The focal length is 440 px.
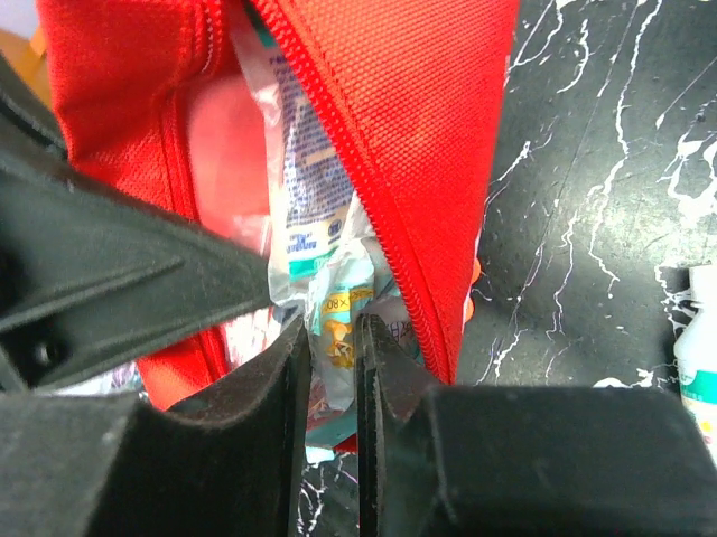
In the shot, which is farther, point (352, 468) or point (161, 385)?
point (352, 468)

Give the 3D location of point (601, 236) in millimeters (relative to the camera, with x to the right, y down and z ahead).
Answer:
(133, -20, 240)

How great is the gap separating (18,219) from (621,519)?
0.464 ft

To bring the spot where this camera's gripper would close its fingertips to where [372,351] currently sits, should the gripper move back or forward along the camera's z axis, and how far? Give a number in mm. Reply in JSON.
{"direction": "back", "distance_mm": 45}

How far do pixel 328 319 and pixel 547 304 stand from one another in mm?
167

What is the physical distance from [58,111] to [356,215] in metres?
0.079

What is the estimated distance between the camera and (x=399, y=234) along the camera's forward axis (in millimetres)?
101

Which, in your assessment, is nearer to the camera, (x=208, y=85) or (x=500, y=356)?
(x=208, y=85)

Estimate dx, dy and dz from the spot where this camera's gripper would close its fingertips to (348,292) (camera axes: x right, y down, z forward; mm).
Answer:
(5, -11, -14)

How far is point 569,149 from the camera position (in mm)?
246

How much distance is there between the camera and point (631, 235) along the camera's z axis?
23.3cm

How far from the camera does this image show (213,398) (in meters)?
0.077

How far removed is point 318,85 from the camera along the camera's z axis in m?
0.087

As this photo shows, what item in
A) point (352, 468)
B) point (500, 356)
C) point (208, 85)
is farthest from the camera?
point (352, 468)

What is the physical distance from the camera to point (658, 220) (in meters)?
0.228

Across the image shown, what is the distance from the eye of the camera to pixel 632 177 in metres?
0.233

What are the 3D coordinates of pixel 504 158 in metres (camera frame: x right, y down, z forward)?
(0.087, -0.069, 0.263)

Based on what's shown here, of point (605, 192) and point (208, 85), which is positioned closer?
point (208, 85)

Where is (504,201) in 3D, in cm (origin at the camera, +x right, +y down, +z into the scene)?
(8.7, -4.2, 26.4)

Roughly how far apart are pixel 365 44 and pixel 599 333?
216 millimetres

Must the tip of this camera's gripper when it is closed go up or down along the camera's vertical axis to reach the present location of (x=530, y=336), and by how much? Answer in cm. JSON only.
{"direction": "down", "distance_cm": 2.1}

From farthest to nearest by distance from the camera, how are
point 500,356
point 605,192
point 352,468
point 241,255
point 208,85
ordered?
point 352,468
point 500,356
point 605,192
point 241,255
point 208,85

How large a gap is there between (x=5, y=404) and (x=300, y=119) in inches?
3.76

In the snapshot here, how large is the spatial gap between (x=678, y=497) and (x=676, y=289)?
241mm

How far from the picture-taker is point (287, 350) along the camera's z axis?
105 millimetres

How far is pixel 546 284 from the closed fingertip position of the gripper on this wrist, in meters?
0.156

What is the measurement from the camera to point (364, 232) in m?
0.135
